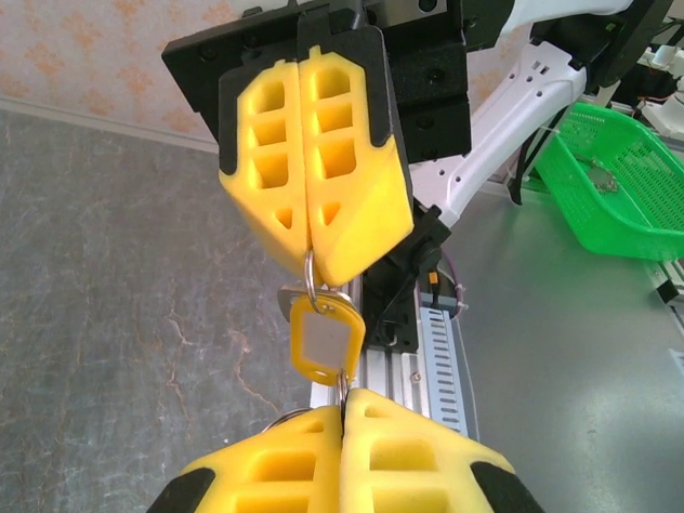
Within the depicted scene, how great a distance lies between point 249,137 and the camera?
121 mm

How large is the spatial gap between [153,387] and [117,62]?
550mm

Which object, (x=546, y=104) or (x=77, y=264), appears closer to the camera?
(x=546, y=104)

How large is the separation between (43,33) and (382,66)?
30.50 inches

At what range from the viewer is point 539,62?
1.372 feet

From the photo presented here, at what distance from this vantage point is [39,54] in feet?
2.221

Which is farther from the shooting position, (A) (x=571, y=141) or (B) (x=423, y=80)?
(A) (x=571, y=141)

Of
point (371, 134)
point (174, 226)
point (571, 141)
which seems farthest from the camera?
point (571, 141)

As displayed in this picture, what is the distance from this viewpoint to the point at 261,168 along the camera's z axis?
119 mm

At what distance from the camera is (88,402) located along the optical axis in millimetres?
388

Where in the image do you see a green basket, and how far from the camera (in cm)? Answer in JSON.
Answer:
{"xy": [619, 182], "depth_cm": 88.3}

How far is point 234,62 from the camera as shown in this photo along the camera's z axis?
14.7cm

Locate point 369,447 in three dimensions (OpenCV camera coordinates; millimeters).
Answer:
(4, 30, 66)

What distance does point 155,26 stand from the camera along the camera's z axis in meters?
0.640

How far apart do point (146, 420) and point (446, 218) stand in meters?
0.351

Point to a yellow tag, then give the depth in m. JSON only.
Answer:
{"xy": [327, 340], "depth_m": 0.114}

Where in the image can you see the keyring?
[345,385]

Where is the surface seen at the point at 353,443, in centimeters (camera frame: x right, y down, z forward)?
(0.2, 3.0, 6.7)

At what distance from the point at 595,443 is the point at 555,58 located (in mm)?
416

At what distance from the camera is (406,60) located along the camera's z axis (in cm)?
15.1
